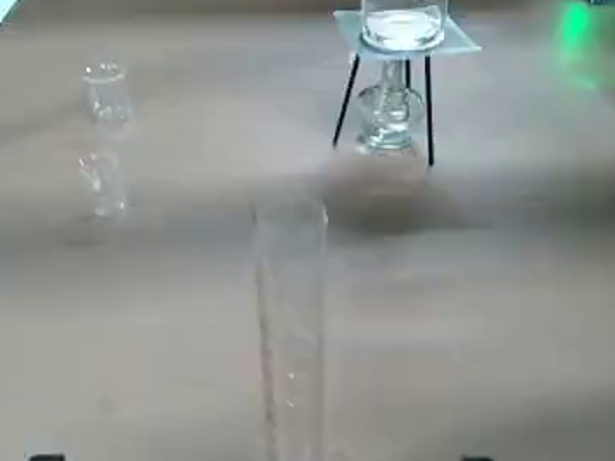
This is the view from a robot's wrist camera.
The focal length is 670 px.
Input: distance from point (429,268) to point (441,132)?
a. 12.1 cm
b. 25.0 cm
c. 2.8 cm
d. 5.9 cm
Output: b. 25.0 cm
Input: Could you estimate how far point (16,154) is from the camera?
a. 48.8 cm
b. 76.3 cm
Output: b. 76.3 cm
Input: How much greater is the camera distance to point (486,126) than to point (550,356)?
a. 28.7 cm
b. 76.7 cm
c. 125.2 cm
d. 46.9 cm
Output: a. 28.7 cm
